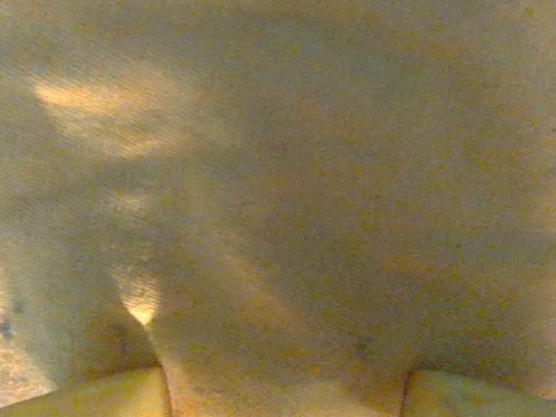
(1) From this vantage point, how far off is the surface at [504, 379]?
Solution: Roughly 0.09 m.
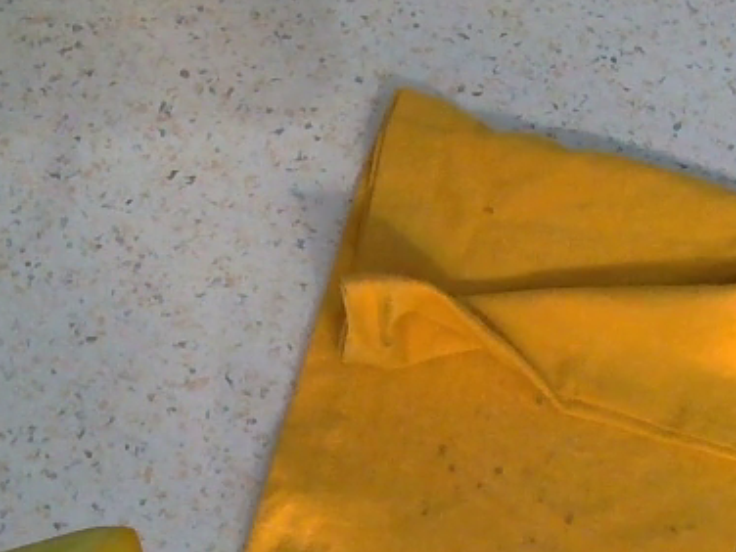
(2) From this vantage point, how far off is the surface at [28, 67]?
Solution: Roughly 0.29 m.
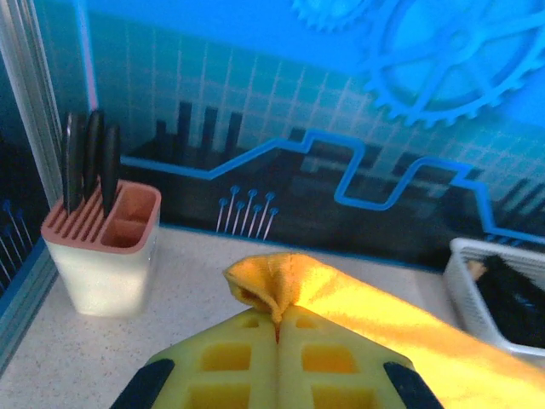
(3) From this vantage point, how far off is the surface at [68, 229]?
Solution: Roughly 0.43 m.
